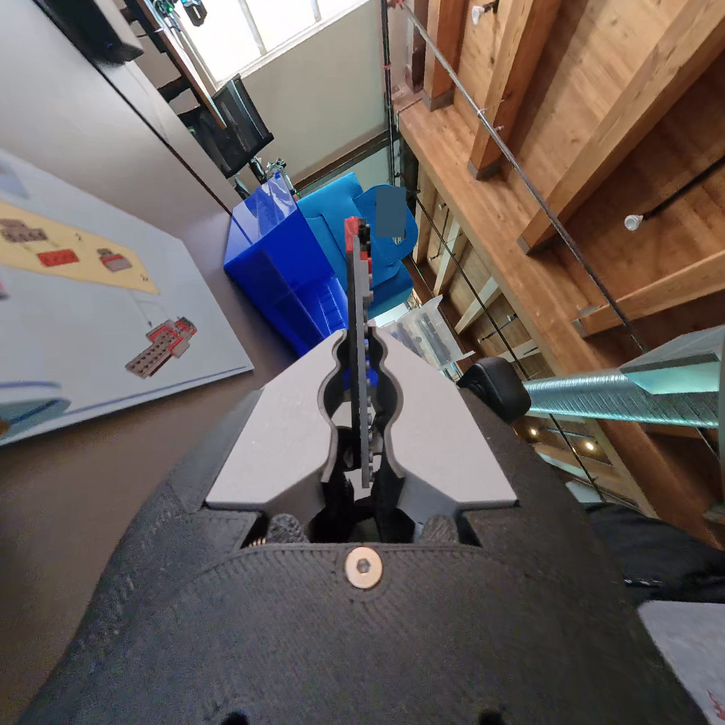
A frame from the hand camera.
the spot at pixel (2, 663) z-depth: 7 centimeters.
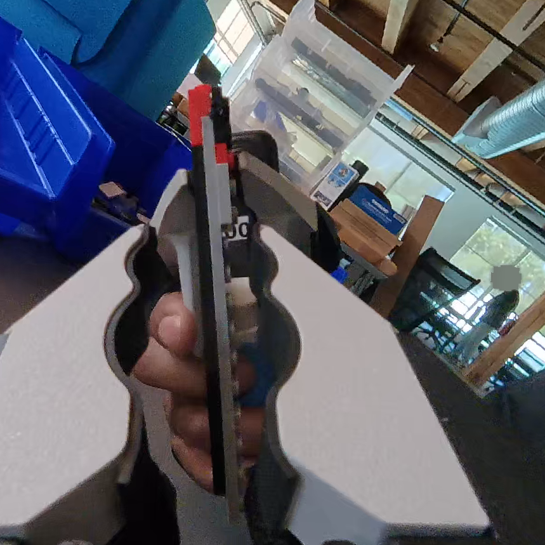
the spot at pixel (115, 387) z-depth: 8 centimeters.
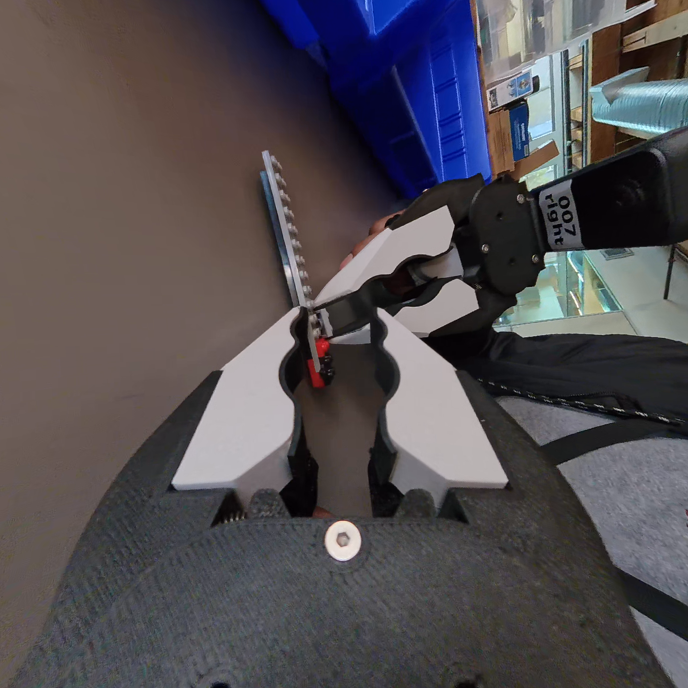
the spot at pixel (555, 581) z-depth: 5 centimeters.
